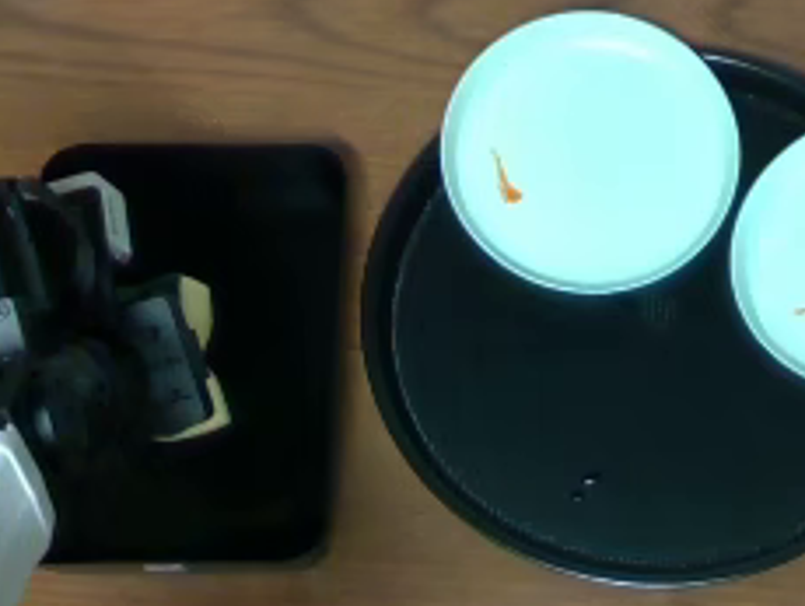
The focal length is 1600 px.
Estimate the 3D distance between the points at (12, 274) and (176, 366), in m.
0.112
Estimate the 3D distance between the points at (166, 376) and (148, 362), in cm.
1.1
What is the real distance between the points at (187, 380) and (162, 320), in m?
0.031
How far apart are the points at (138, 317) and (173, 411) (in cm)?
4.8
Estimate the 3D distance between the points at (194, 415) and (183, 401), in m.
0.008
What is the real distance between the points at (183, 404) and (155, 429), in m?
0.019
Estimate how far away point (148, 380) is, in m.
0.774
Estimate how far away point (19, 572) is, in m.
0.576
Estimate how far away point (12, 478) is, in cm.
57.7
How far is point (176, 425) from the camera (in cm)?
77.7
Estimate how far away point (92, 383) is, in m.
0.722
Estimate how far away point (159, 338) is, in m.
0.769
